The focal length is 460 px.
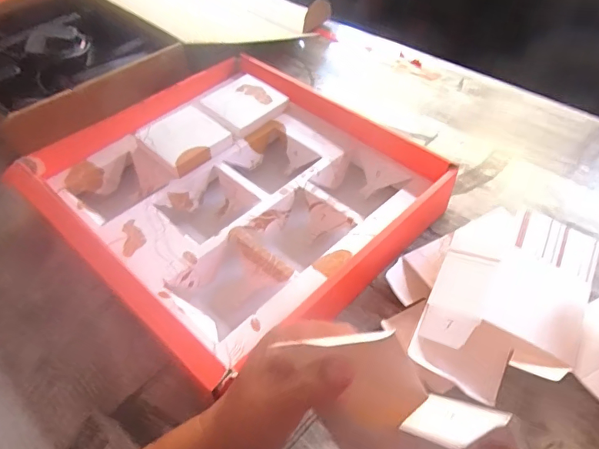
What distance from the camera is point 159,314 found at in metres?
0.406

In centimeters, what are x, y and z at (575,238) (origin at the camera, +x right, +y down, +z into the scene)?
(26.9, 1.4, 44.5)

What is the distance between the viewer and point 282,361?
0.279m

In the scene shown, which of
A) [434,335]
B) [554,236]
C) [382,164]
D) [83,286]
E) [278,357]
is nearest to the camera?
[278,357]

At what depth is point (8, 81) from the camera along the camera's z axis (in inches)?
27.86

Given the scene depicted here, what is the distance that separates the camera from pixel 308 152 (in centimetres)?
57.0

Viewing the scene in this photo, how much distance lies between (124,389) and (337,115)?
0.392 meters

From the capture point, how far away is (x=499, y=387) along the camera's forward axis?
397 millimetres

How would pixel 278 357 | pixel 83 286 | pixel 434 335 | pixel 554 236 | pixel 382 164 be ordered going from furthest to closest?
pixel 382 164 → pixel 83 286 → pixel 554 236 → pixel 434 335 → pixel 278 357

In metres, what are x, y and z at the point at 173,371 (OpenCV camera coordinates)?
(-0.115, 0.135, 0.425)

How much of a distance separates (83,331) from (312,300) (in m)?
0.241

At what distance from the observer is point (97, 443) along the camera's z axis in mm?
390

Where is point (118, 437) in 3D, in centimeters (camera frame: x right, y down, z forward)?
(-15.2, 17.9, 39.1)

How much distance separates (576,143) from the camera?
614mm

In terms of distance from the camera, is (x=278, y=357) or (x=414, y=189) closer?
(x=278, y=357)

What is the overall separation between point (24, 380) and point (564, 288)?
0.507 meters

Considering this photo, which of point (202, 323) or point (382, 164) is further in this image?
point (382, 164)

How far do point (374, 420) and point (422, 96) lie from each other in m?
0.558

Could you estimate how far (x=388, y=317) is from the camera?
0.455 metres

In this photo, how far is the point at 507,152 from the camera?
0.613 meters

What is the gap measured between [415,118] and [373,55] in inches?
7.49

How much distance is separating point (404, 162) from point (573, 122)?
0.296 meters

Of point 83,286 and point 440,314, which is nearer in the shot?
point 440,314
